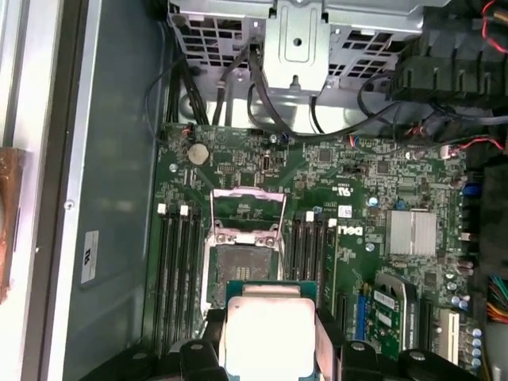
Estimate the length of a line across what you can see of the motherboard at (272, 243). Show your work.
Actual size ≈ 30.2 cm
Opposite edges: (149, 237), (460, 254)
Size in the image = √((460 - 149)² + (254 - 237)²) = 311 px
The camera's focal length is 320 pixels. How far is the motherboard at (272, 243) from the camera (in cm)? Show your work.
Distance = focal length · actual size / size in the image = 320 · 30.2 / 311 = 31.1 cm
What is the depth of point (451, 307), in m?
0.300
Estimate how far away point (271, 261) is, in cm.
29.8
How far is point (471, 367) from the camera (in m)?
0.294
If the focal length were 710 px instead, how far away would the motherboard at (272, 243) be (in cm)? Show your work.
Distance = focal length · actual size / size in the image = 710 · 30.2 / 311 = 68.9 cm
